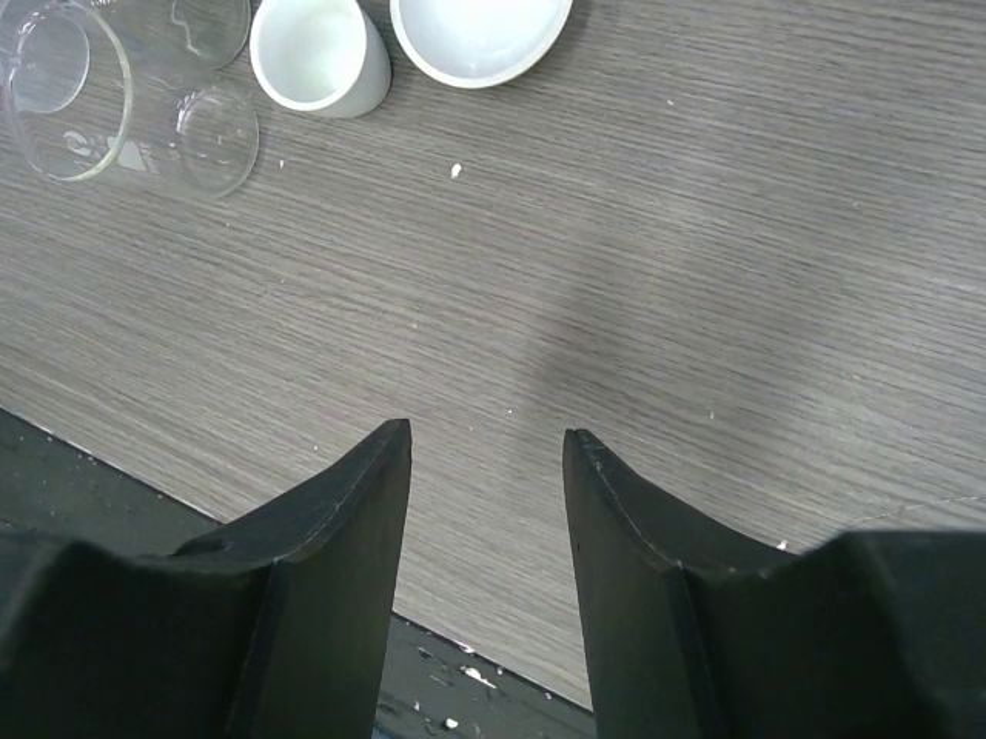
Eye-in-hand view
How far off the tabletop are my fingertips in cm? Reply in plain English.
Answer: The drop is 8.9 cm.
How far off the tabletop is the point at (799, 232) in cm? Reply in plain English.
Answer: Its height is 0.0 cm.
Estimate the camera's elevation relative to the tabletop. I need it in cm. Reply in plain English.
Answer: It's 22.7 cm up.
